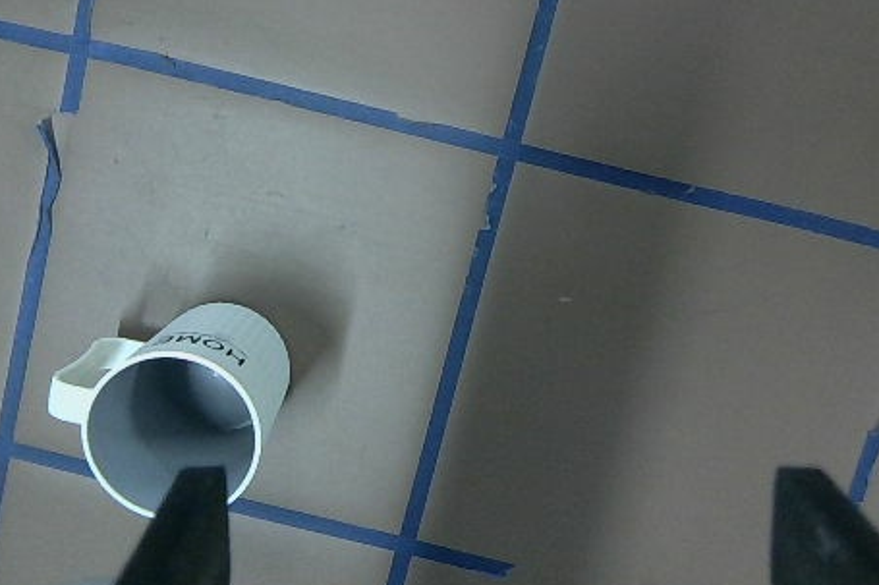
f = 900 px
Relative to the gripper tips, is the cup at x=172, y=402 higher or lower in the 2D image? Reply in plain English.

The cup at x=172, y=402 is higher in the 2D image.

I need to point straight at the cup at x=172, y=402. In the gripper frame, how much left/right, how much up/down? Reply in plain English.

The gripper should go 15.8 cm to the left and 11.4 cm down.

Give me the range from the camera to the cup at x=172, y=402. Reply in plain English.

Its depth is about 50.9 cm.

